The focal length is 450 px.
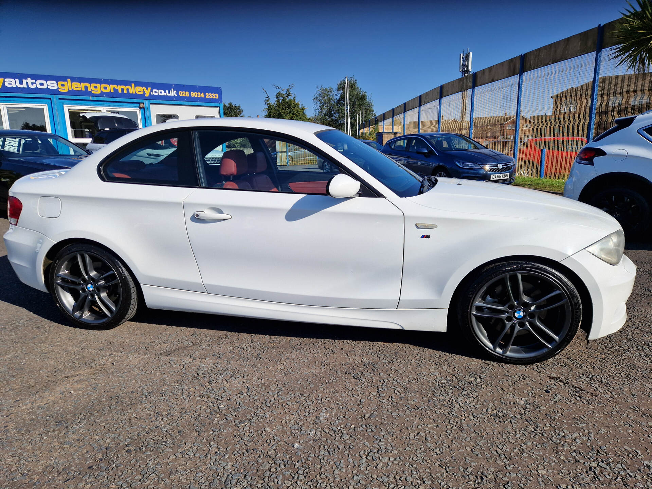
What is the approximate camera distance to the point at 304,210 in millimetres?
2883

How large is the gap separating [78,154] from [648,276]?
9.36 meters

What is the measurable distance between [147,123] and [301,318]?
2186 cm

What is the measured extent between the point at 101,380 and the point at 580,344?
314 cm

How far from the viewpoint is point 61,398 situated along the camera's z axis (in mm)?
2566

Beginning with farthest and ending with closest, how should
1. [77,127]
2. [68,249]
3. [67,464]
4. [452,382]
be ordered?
1. [77,127]
2. [68,249]
3. [452,382]
4. [67,464]

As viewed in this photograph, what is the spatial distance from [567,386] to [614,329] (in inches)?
21.5

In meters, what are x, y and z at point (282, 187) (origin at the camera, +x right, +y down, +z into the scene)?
(-0.30, -0.39, 3.06)

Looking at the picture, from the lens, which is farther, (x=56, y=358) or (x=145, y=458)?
(x=56, y=358)

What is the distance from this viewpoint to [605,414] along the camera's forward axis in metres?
2.33

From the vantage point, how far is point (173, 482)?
1925 mm

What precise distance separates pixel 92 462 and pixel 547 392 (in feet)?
7.78

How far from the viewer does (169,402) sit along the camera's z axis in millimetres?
2504

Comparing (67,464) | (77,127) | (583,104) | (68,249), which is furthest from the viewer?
(77,127)

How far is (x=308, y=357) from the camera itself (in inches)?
118

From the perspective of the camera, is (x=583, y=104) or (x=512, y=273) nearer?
(x=512, y=273)

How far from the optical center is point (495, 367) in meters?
2.84

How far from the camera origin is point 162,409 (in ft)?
8.00

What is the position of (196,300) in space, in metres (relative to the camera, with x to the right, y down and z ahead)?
(-0.92, 0.40, 3.22)

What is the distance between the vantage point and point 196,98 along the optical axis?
22.9 metres

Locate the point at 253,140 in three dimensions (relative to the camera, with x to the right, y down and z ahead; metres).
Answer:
(-0.51, -0.74, 3.20)

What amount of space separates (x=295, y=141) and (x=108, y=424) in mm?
2048

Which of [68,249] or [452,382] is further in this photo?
[68,249]
